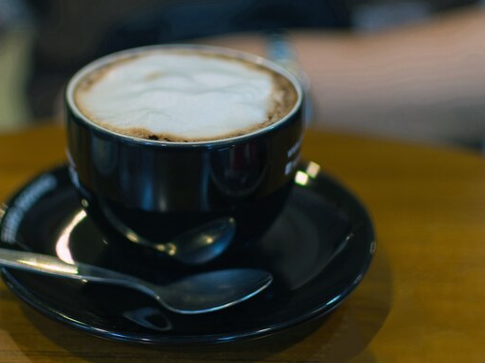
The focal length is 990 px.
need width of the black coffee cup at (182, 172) ~89 mm
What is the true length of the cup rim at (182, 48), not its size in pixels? ~107 mm
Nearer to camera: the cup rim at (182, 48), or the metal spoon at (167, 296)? The metal spoon
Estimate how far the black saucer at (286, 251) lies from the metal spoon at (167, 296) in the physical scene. ~66 mm
